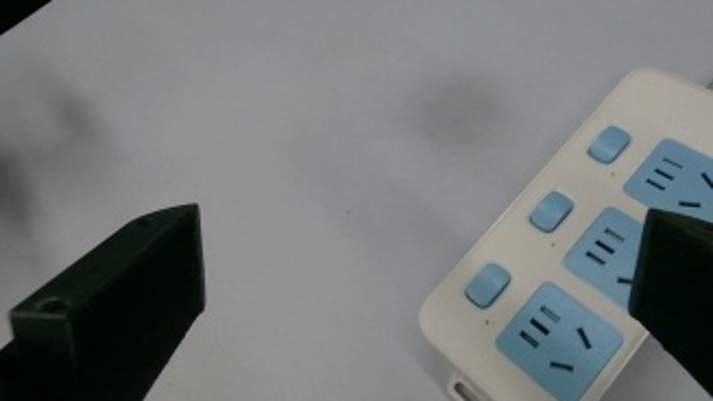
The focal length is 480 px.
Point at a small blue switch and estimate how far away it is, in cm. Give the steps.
Pixel: (489, 284)
Endpoints: (472, 301), (504, 269)
Span in the image = sqrt((504 - 472)^2 + (301 - 269)^2) = 45 px
Real span ≈ 1.9 cm
Distance = focal length * real span / span in the image = 480 * 1.9 / 45 = 20.3 cm
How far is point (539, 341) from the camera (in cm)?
17.7
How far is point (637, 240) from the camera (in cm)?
18.5
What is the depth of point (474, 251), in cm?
20.1
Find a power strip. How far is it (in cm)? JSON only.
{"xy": [674, 149], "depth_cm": 19.9}
